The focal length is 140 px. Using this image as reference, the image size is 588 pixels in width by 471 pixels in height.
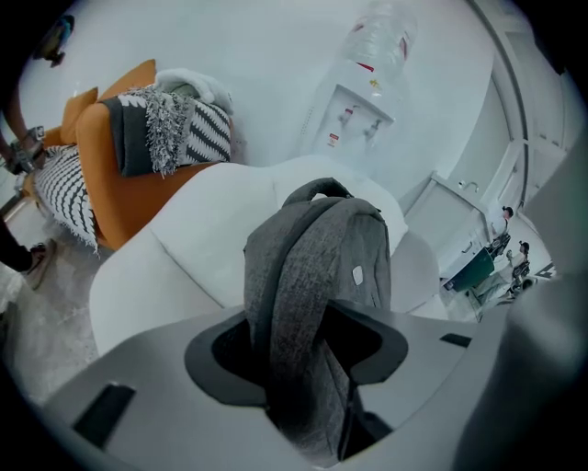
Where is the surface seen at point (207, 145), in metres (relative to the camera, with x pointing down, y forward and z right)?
(-0.274, 0.346, -0.273)

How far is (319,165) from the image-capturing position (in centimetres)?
31.9

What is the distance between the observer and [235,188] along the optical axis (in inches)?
8.99

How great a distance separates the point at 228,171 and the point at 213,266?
0.558ft

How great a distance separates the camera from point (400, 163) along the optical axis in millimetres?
719

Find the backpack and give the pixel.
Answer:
[344,254]

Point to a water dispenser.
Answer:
[358, 101]

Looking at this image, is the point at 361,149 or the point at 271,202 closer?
the point at 271,202

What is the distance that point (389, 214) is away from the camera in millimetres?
372

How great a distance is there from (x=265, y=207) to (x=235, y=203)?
0.203 ft

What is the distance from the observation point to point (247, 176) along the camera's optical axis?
0.253m

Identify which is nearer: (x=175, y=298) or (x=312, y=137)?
(x=175, y=298)

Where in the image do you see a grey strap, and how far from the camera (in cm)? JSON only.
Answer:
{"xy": [295, 313], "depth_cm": 6.9}

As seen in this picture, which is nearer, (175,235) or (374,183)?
(175,235)

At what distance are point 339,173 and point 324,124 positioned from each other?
20.7 centimetres

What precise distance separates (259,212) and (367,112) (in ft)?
1.571

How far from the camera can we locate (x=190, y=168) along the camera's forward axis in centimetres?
30.7

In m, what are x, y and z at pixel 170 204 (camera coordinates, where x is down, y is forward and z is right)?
(-0.046, 0.171, -0.194)

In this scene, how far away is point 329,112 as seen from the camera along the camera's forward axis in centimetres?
34.8

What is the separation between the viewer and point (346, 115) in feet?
1.145
